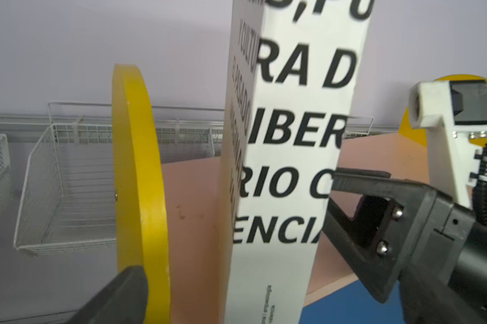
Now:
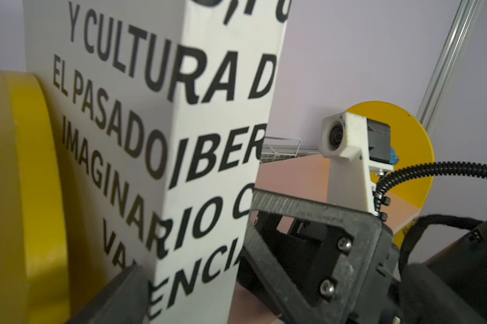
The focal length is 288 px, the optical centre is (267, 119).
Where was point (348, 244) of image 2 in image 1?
[399, 212]
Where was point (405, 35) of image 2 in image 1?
out of view
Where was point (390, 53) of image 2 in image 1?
[484, 16]
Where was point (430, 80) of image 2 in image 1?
out of view
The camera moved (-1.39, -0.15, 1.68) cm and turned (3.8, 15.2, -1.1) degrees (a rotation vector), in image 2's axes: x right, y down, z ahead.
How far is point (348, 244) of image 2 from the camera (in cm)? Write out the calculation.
In image 1: (399, 212)
Lens distortion: small, but non-square pixels can throw off triangulation
Estimated depth ≈ 14.4 cm
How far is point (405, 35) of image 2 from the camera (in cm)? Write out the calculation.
In image 1: out of view, so can't triangulate
Estimated depth ≈ 69.8 cm
